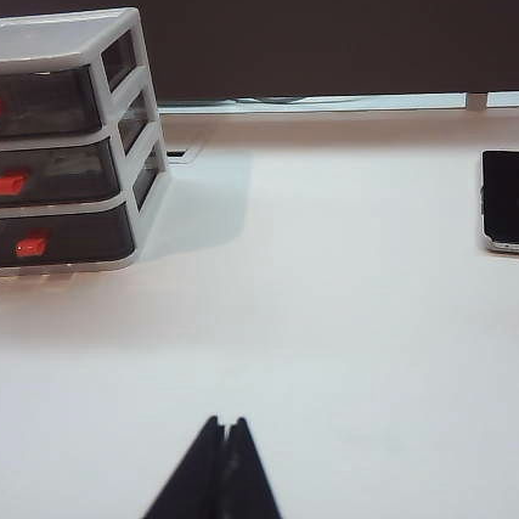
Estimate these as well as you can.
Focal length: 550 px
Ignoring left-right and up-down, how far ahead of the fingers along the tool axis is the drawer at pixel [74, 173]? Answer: About 27.6 cm, forward only.
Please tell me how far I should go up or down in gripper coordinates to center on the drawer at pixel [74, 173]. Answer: Move the gripper 8.5 cm down.
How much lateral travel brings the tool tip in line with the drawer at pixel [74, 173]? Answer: Should be 13.7 cm left.
